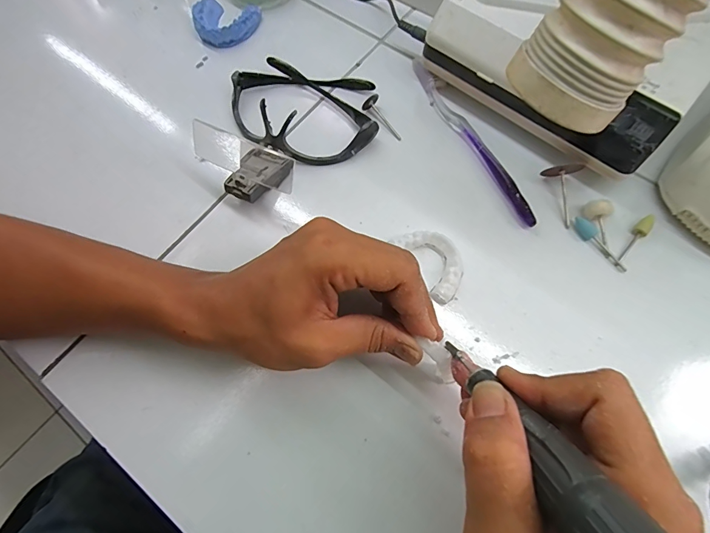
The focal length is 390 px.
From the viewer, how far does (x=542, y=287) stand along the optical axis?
28.8 cm

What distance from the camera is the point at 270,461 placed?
252mm

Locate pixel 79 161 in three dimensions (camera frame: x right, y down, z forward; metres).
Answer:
(-0.497, -0.190, 0.711)

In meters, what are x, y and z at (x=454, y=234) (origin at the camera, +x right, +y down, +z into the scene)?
(0.076, -0.025, 0.304)

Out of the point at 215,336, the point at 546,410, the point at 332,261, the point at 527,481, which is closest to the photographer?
the point at 527,481

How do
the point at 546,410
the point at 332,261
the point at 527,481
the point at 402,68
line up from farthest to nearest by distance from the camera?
the point at 402,68
the point at 332,261
the point at 546,410
the point at 527,481

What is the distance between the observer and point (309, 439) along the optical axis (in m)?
0.26

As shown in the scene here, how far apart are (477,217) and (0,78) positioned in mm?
656

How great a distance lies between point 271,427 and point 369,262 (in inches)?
5.31

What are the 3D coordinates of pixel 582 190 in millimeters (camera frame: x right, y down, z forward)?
(181, -61, 314)

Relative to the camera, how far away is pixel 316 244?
8.15 inches

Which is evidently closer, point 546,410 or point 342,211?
point 546,410

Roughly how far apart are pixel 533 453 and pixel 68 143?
0.83 metres

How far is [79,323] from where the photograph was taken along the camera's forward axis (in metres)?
0.25

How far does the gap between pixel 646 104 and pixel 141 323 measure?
1.161 feet

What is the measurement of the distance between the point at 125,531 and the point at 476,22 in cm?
58.8

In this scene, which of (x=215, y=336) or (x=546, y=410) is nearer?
(x=546, y=410)

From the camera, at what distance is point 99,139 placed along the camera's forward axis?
28.18 inches

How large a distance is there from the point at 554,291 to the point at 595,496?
0.18 meters

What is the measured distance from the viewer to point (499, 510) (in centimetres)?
14.5

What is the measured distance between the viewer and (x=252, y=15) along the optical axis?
1.259 ft

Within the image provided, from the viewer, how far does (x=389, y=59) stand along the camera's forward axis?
377 millimetres

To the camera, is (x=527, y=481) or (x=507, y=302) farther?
(x=507, y=302)
